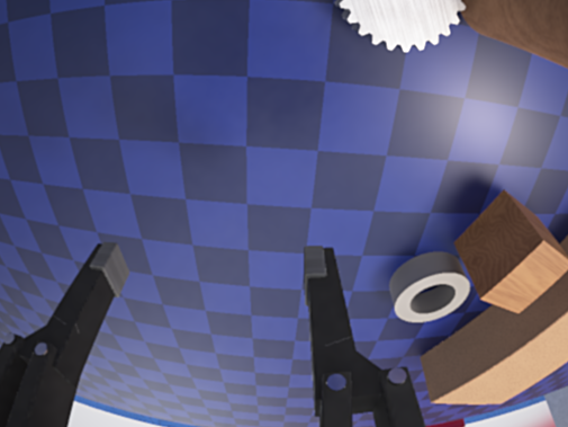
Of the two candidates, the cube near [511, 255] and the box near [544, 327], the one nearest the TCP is the cube.
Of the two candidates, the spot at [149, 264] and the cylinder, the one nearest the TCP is the spot at [149, 264].
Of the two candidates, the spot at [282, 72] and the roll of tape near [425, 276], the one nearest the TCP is the spot at [282, 72].
